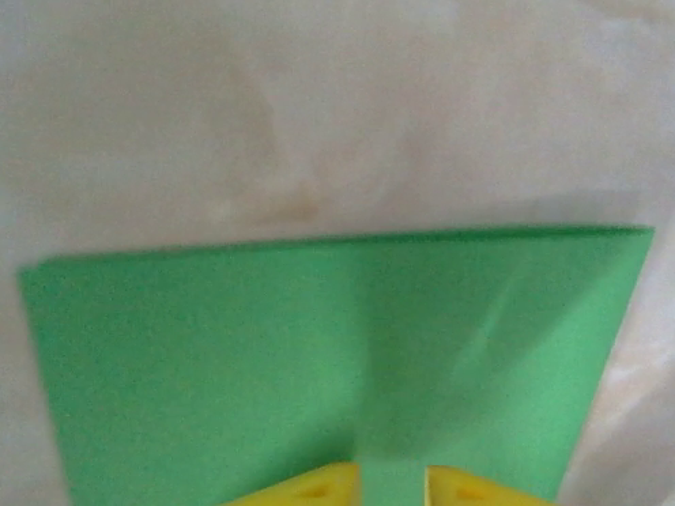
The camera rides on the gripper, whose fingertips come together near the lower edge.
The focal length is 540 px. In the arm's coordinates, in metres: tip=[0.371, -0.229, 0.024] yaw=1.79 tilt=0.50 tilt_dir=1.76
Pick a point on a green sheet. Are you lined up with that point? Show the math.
Green sheet: pixel (211, 373)
Where the gripper would land: (373, 463)
Gap right in the image ≈ -0.025 m
Gap up in the image ≈ 0.028 m
Image right, in the arm's axes = (cos(yaw), sin(yaw)) = (cos(1.79), sin(1.79)) = (-0.217, 0.976)
Image up, in the arm's axes = (-sin(yaw), cos(yaw)) = (-0.976, -0.217)
Move = gap right × image right + gap up × image up = -0.025 × (-0.217, 0.976) + 0.028 × (-0.976, -0.217) = (-0.022, -0.030) m
New position = tip + move = (0.371, -0.229) + (-0.022, -0.030) = (0.349, -0.259) m
Distance to move = √((-0.022)² + (-0.030)²) = 0.037 m
Lined up (within 0.02 m)? 0.037 ≥ 0.02, so no
